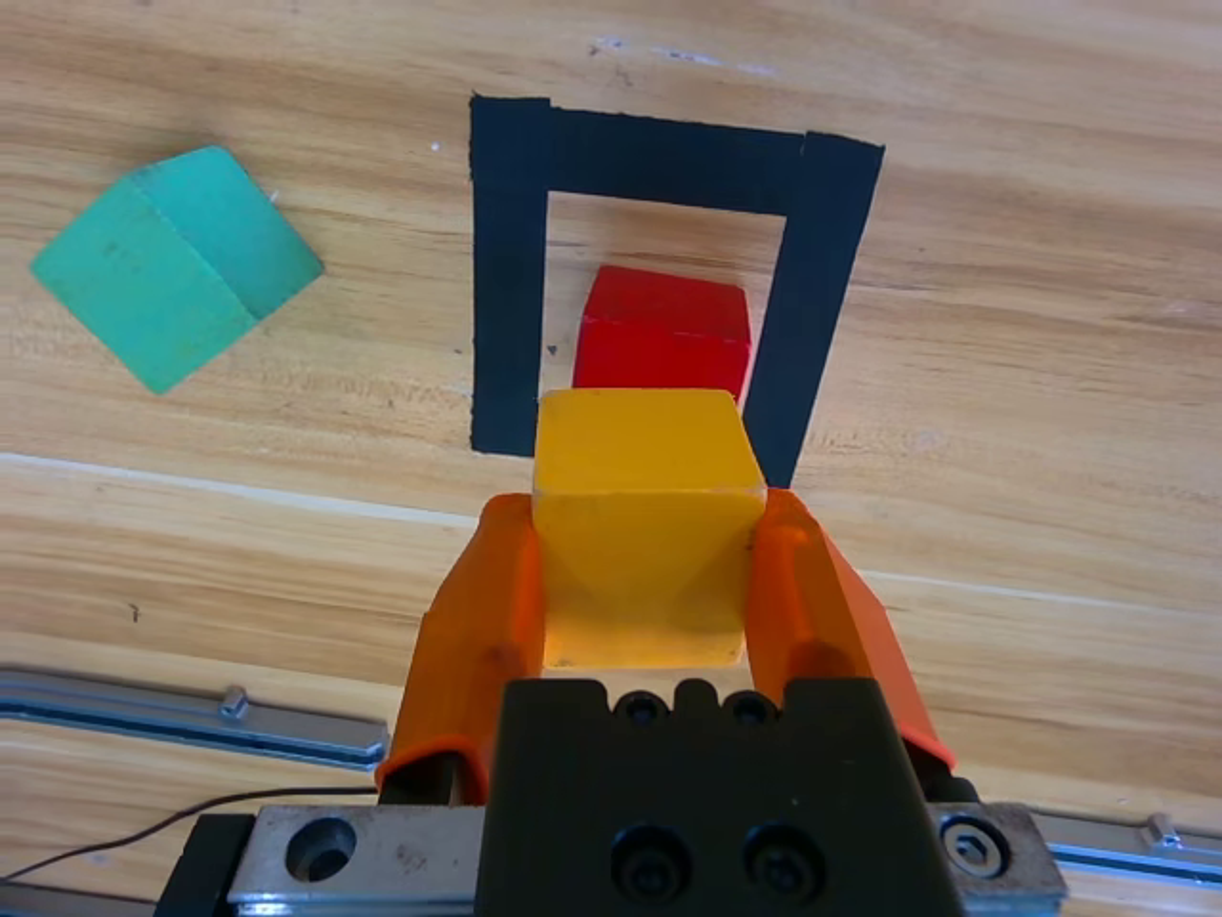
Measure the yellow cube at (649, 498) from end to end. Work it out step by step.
True size ≈ 5.5 cm
Edge pixels: (649, 390), (649, 665)
Size in the image = 665 - 390 = 275 px
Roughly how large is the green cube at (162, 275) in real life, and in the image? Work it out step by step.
True size ≈ 5.5 cm
Edge pixels: (94, 333), (260, 192)
Size in the image = √((260 - 94)² + (333 - 192)²) = 218 px
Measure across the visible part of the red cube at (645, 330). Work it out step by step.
True size ≈ 3.8 cm
Edge pixels: (581, 325), (748, 339)
Size in the image = √((748 - 581)² + (339 - 325)²) = 168 px
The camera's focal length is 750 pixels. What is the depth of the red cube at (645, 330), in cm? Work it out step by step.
Depth = focal length × true size / size in the image = 750 × 3.8 / 168 = 17.0 cm
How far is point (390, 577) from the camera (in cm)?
27.3
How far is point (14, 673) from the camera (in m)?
0.320
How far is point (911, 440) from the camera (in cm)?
22.4
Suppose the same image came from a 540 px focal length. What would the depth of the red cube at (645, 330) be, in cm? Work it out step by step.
Depth = focal length × true size / size in the image = 540 × 3.8 / 168 = 12.2 cm
